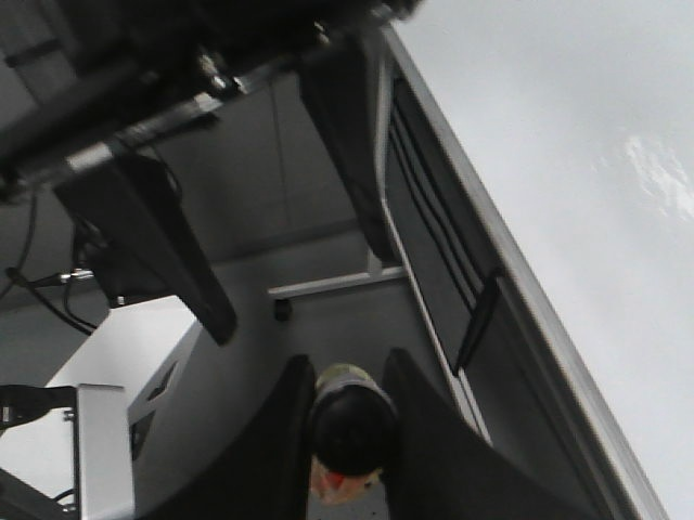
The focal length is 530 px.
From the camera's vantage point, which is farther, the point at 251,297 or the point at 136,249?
the point at 251,297

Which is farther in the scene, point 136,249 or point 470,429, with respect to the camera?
point 136,249

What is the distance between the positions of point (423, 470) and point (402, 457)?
15 mm

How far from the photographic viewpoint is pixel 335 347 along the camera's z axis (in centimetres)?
144.9

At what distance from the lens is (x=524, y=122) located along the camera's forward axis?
1.789 feet

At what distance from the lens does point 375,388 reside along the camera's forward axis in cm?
9.3

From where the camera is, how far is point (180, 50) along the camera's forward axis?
15.0cm

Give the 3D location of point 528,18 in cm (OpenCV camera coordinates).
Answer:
(18.8, -24.4, 56.9)

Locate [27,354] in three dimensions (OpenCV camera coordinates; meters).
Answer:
(-0.878, 0.288, 1.453)

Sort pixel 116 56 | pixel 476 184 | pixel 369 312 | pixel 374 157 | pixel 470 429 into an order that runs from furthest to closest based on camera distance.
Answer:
pixel 369 312
pixel 476 184
pixel 374 157
pixel 116 56
pixel 470 429

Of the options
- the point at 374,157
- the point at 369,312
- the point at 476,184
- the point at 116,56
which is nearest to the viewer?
the point at 116,56

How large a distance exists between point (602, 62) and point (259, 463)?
0.526 m

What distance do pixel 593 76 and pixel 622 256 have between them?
0.578 feet

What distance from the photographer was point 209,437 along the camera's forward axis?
1.300m

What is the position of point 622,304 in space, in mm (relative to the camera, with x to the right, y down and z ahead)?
(219, 45, 432)

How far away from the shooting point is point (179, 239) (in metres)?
0.172

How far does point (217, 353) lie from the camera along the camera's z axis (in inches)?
56.65

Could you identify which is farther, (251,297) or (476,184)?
(251,297)

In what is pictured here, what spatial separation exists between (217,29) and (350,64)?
0.135ft

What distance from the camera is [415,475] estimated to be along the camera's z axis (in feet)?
0.259

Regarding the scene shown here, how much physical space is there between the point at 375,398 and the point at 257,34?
0.381 ft

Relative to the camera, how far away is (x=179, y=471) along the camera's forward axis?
1249 millimetres

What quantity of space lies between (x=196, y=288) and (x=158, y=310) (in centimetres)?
45.0
